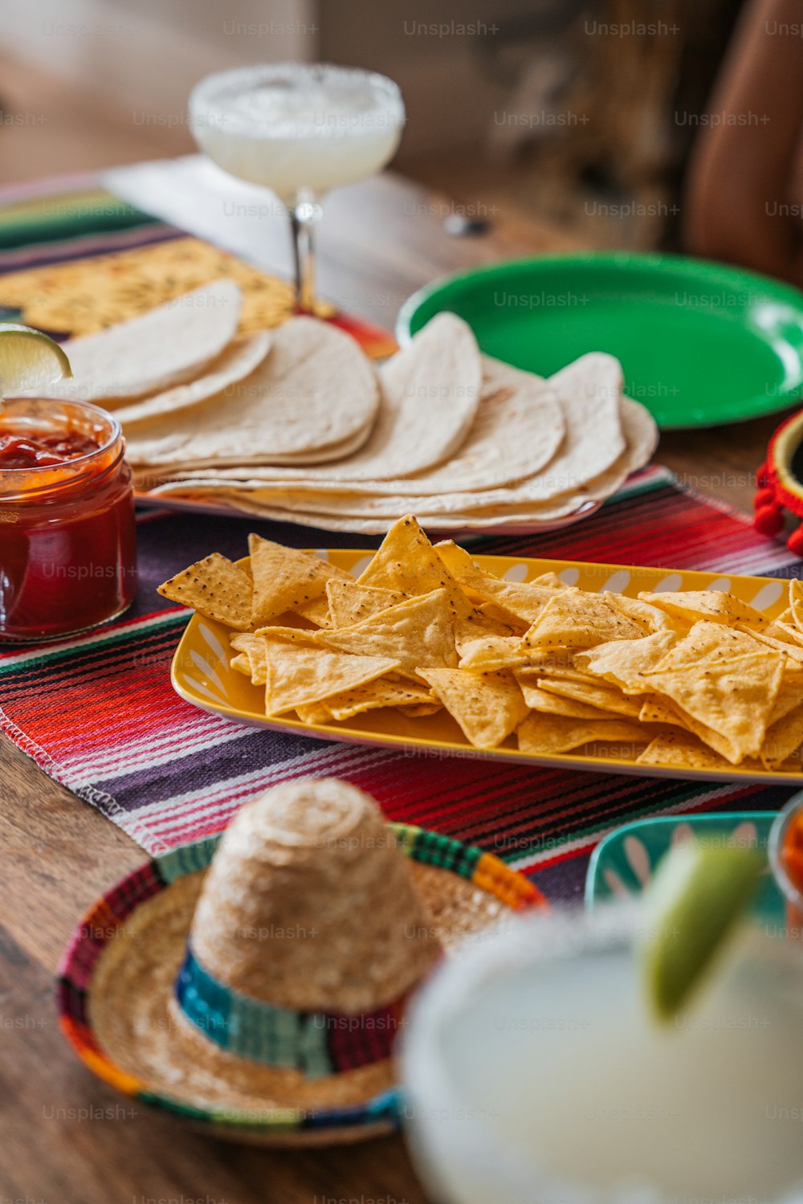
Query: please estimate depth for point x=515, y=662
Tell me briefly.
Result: Point x=515, y=662 is at a depth of 66.5 cm.
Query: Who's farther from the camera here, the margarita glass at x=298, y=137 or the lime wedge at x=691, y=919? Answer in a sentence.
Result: Of the margarita glass at x=298, y=137 and the lime wedge at x=691, y=919, the more remote from the camera is the margarita glass.
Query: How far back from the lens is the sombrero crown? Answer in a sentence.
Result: The sombrero crown lies at roughly 53.6 cm from the camera.
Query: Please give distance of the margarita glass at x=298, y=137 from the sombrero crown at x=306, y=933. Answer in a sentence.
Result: Measured in 3D, the distance from the margarita glass at x=298, y=137 to the sombrero crown at x=306, y=933 is 56.4 cm.
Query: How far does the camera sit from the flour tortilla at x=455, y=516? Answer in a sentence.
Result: The flour tortilla at x=455, y=516 has a depth from the camera of 80.1 cm.
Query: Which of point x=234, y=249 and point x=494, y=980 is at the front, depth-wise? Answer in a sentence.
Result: Checking point x=234, y=249 against point x=494, y=980, the one with less depth is point x=494, y=980.
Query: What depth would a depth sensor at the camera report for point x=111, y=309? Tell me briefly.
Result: Along the camera's viewing axis, point x=111, y=309 is 104.3 cm out.
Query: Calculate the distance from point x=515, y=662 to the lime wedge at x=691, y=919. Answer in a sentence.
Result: The straight-line distance between point x=515, y=662 and the lime wedge at x=691, y=919 is 21.1 cm.
